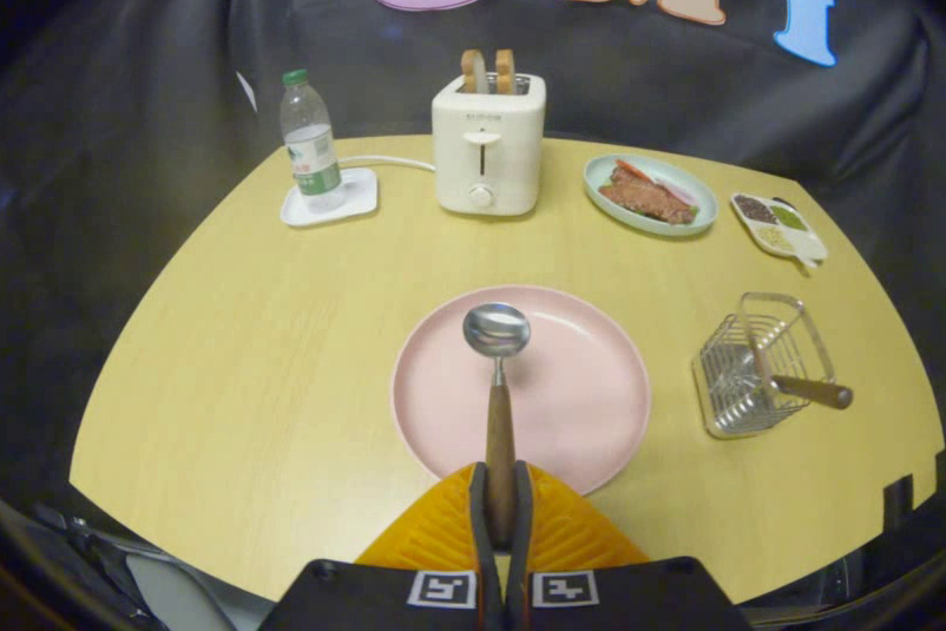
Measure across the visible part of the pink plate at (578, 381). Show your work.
Actual size: about 20.5 cm
Opposite edges: (394, 371), (648, 400)
Size in the image = sqrt((648 - 394)^2 + (400 - 371)^2) = 256 px
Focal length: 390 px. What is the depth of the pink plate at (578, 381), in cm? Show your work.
Distance from the camera = focal length * actual size / size in the image = 390 * 20.5 / 256 = 31.2 cm
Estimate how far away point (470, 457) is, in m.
0.27
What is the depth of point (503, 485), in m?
0.13
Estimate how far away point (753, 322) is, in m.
0.30
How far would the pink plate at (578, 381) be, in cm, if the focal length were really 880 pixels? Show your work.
Distance from the camera = focal length * actual size / size in the image = 880 * 20.5 / 256 = 70.5 cm
